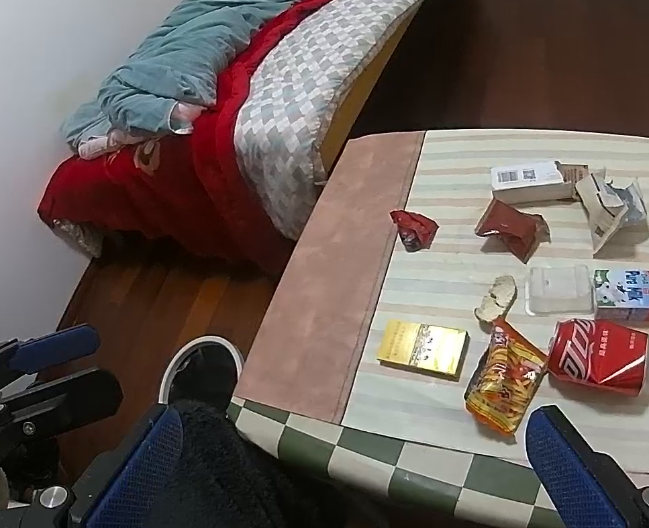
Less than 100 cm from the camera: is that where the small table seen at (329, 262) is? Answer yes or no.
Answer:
yes
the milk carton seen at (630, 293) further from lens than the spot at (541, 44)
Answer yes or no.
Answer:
no
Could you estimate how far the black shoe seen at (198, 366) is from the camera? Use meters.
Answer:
The black shoe seen at (198, 366) lies at roughly 0.929 m from the camera.
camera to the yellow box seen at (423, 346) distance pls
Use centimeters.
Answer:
Looking through the camera, the yellow box seen at (423, 346) is about 47.6 cm away.
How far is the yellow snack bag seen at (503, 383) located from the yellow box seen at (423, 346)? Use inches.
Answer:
The yellow snack bag seen at (503, 383) and the yellow box seen at (423, 346) are 4.4 in apart.
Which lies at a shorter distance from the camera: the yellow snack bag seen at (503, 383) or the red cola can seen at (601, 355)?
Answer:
Of the red cola can seen at (601, 355) and the yellow snack bag seen at (503, 383), the one nearer the lens is the red cola can.
